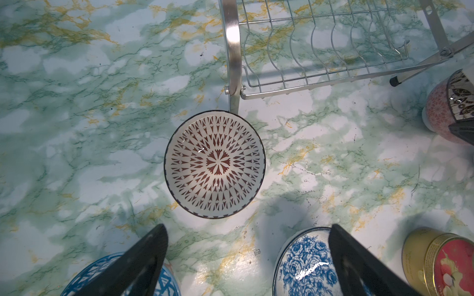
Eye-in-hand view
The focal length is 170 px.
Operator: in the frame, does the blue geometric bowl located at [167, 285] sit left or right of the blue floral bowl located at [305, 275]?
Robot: Left
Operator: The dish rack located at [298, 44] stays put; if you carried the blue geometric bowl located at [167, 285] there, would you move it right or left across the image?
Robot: Right
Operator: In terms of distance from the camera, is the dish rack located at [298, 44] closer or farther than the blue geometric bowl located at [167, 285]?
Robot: Farther
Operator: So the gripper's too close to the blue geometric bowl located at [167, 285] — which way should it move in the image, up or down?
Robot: Up
